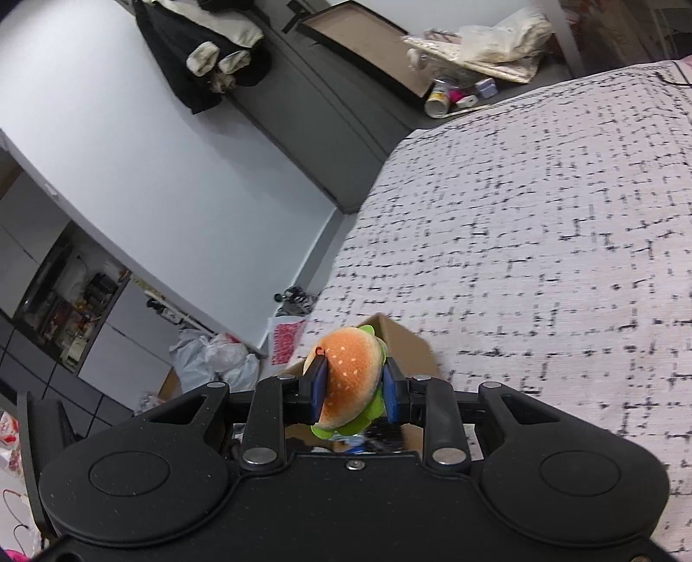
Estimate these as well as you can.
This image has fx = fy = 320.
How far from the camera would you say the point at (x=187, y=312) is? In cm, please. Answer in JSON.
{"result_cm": 135.5}
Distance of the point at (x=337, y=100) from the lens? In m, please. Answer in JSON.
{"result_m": 1.187}
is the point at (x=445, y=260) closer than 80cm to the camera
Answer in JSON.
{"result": true}
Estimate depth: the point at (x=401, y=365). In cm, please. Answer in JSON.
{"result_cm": 23.5}
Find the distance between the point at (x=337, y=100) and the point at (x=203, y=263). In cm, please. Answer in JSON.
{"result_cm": 88.3}
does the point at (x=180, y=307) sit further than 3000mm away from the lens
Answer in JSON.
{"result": false}
